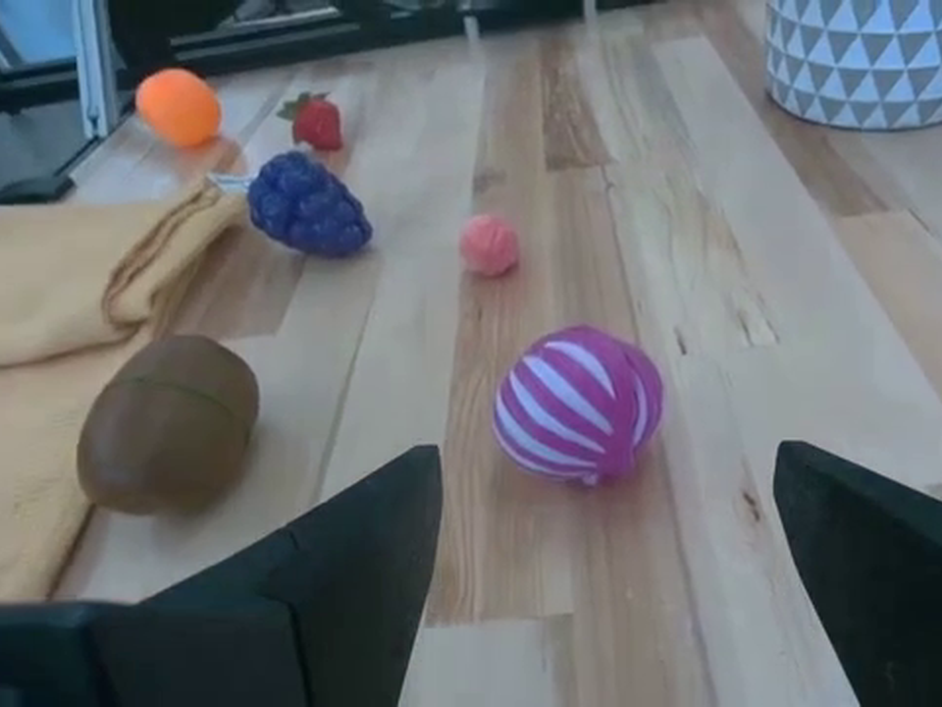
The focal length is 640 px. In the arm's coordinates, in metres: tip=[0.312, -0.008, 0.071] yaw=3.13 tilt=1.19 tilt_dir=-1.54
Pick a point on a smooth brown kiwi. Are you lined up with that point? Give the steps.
Smooth brown kiwi: pixel (165, 433)
Going straight down, the gripper lands at: (624, 674)
Gap right in the picture ≈ -0.142 m
Gap up in the picture ≈ 0.066 m
Picture right, in the arm's axes = (cos(yaw), sin(yaw)) = (cos(3.13), sin(3.13)) = (-1.000, 0.012)
Picture up, in the arm's axes = (-sin(yaw), cos(yaw)) = (-0.012, -1.000)
Move = gap right · picture right + gap up · picture up = -0.142 · (-1.000, 0.012) + 0.066 · (-0.012, -1.000) = (0.141, -0.068) m
New position = tip + move = (0.312, -0.008) + (0.141, -0.068) = (0.453, -0.076) m
Distance to move = √(0.141² + (-0.068)²) = 0.157 m
Lined up (within 0.02 m)? 0.157 ≥ 0.02, so no
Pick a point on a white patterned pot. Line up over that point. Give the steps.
White patterned pot: pixel (882, 65)
Going straight down, the gripper lands at: (624, 674)
Gap right in the picture ≈ 0.156 m
Gap up in the picture ≈ 0.276 m
Picture right, in the arm's axes = (cos(yaw), sin(yaw)) = (cos(3.13), sin(3.13)) = (-1.000, 0.012)
Picture up, in the arm's axes = (-sin(yaw), cos(yaw)) = (-0.012, -1.000)
Move = gap right · picture right + gap up · picture up = 0.156 · (-1.000, 0.012) + 0.276 · (-0.012, -1.000) = (-0.159, -0.274) m
New position = tip + move = (0.312, -0.008) + (-0.159, -0.274) = (0.153, -0.282) m
Distance to move = √((-0.159)² + (-0.274)²) = 0.317 m
Lined up before moving (within 0.02 m)? 0.317 ≥ 0.02, so no
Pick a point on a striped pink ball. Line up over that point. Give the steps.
Striped pink ball: pixel (579, 389)
Going straight down, the gripper lands at: (624, 674)
Gap right in the picture ≈ -0.007 m
Gap up in the picture ≈ 0.062 m
Picture right, in the arm's axes = (cos(yaw), sin(yaw)) = (cos(3.13), sin(3.13)) = (-1.000, 0.012)
Picture up, in the arm's axes = (-sin(yaw), cos(yaw)) = (-0.012, -1.000)
Move = gap right · picture right + gap up · picture up = -0.007 · (-1.000, 0.012) + 0.062 · (-0.012, -1.000) = (0.006, -0.062) m
New position = tip + move = (0.312, -0.008) + (0.006, -0.062) = (0.318, -0.070) m
Distance to move = √(0.006² + (-0.062)²) = 0.062 m
Lined up before moving (within 0.02 m)? 0.062 ≥ 0.02, so no
